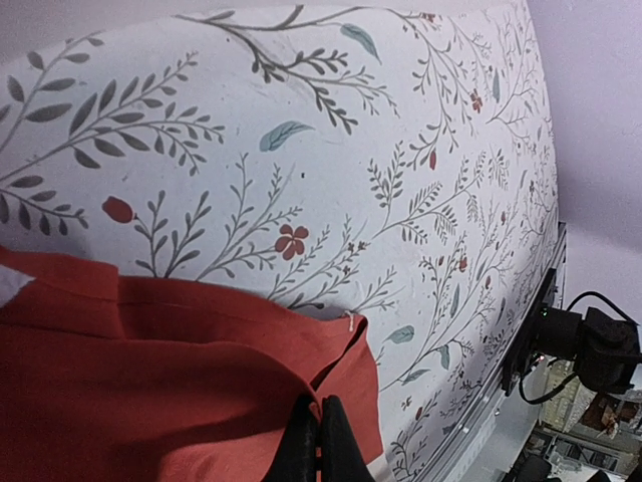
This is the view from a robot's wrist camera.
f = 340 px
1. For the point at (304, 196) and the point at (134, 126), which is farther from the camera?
I think the point at (304, 196).
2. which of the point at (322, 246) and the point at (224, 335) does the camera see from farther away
The point at (322, 246).
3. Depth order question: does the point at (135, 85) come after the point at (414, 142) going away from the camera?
No
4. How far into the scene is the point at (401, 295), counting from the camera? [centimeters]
17.5 centimeters or so.
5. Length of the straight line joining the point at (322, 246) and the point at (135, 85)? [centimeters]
Straight line: 8.9 centimeters.
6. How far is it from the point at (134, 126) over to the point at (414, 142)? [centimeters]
That's roughly 13.3 centimeters.
